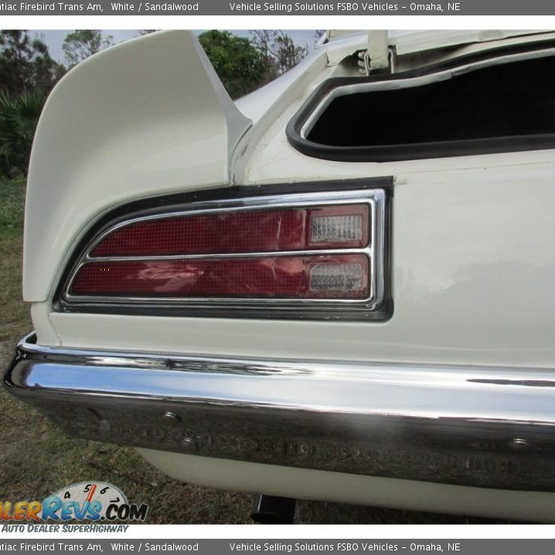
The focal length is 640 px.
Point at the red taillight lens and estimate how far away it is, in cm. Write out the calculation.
Position in the image: (240, 254)
Opposite edges: (73, 270), (382, 243)
Span in pixels = √((382 − 73)² + (270 − 243)²) = 310 px
Actual span ≈ 36.6 cm
Distance = focal length × actual span ÷ span in pixels = 640 × 36.6 ÷ 310 = 75.6 cm
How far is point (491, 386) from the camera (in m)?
0.689
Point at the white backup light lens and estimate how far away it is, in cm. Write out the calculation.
Position in the image: (337, 277)
Opposite edges: (309, 278), (365, 276)
Span in pixels = √((365 − 309)² + (278 − 276)²) = 56 px
Actual span ≈ 6.4 cm
Distance = focal length × actual span ÷ span in pixels = 640 × 6.4 ÷ 56 = 73.1 cm
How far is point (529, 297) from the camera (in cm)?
67.9
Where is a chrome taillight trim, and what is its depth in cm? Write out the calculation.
Position in the image: (253, 302)
Opposite edges: (66, 279), (386, 244)
Span in pixels = √((386 − 66)² + (279 − 244)²) = 322 px
Actual span ≈ 37.4 cm
Distance = focal length × actual span ÷ span in pixels = 640 × 37.4 ÷ 322 = 74.3 cm
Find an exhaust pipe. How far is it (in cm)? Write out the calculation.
Position in the image: (273, 509)
Opposite edges: (252, 510), (295, 510)
Span in pixels = 295 − 252 = 43 px
Actual span ≈ 6.9 cm
Distance = focal length × actual span ÷ span in pixels = 640 × 6.9 ÷ 43 = 102.7 cm
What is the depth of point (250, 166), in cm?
77.1
